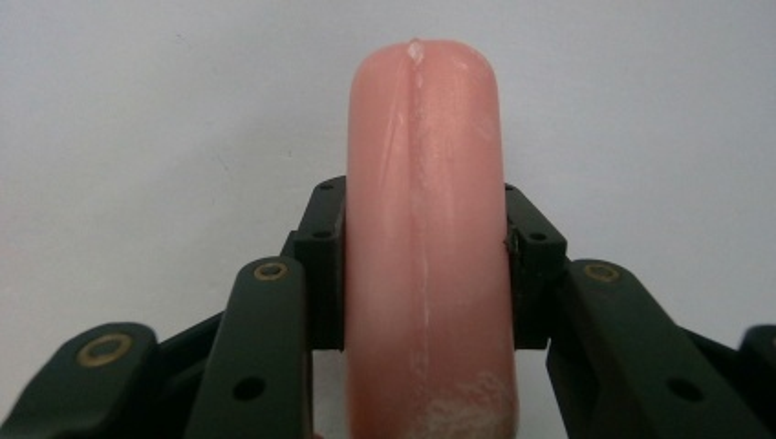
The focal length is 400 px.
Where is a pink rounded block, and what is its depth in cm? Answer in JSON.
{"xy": [429, 352], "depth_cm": 7.3}
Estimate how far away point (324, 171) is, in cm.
12.5
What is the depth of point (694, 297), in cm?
12.2
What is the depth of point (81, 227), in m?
0.118
